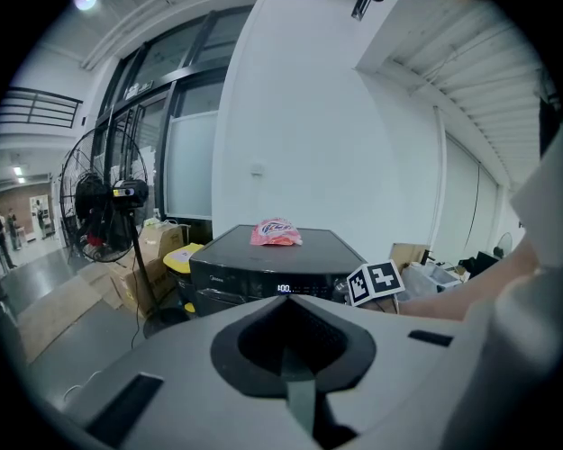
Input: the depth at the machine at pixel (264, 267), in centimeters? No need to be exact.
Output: About 37 cm.
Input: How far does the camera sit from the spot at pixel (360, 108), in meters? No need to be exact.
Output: About 0.83 m.
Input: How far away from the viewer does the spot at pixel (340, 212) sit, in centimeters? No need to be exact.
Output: About 105 cm.
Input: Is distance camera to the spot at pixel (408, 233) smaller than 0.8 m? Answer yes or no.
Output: No.
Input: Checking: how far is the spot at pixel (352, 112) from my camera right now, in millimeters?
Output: About 844 mm.
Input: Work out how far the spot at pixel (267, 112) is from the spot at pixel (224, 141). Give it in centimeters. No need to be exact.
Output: About 41 cm.
